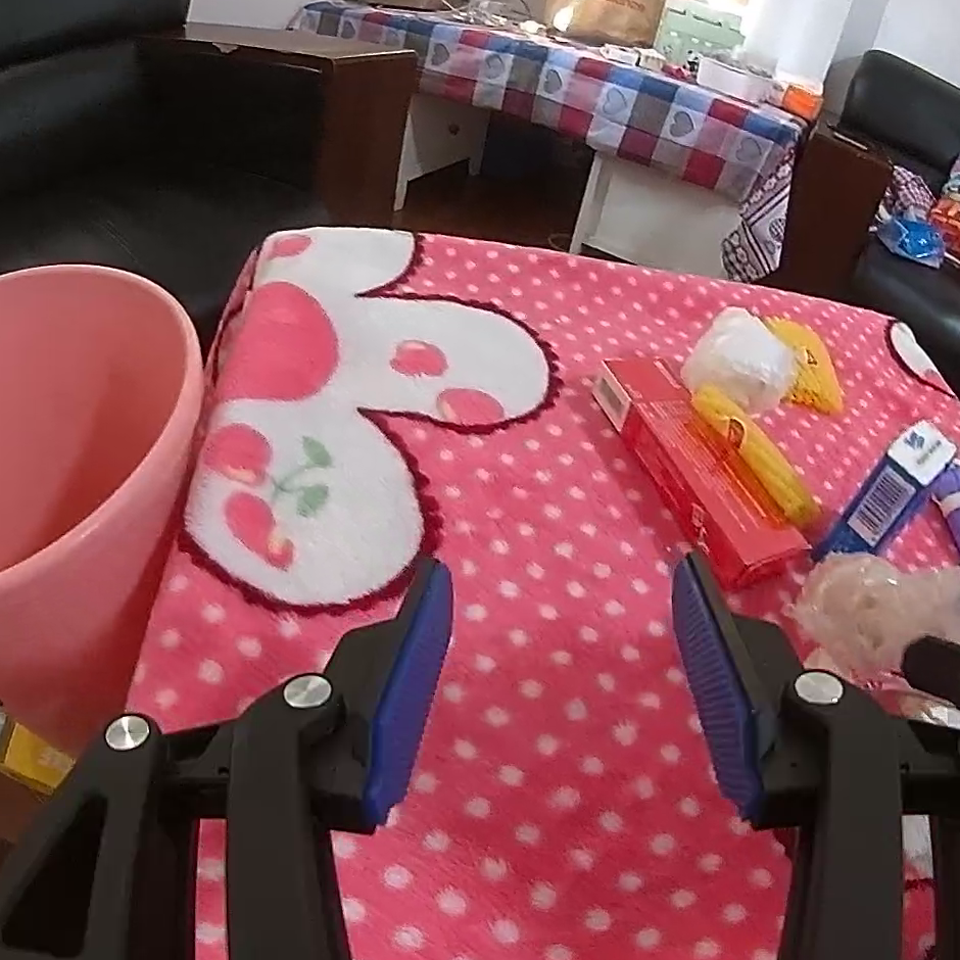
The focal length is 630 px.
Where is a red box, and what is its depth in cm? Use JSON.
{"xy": [705, 484], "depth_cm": 27.7}
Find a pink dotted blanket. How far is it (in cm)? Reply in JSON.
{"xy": [563, 884], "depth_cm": 15.3}
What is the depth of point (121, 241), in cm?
60.5
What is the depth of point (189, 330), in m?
0.252
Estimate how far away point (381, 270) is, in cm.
37.4
